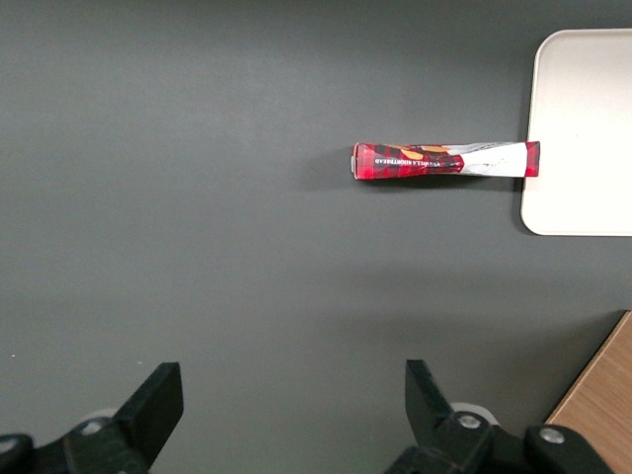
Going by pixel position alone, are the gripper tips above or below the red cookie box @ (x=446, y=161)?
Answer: below
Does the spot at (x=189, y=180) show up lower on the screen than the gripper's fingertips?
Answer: no
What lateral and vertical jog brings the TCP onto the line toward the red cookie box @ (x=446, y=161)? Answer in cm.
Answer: 15.5 to the right, then 9.7 up
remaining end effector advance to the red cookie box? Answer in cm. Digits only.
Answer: 27.7
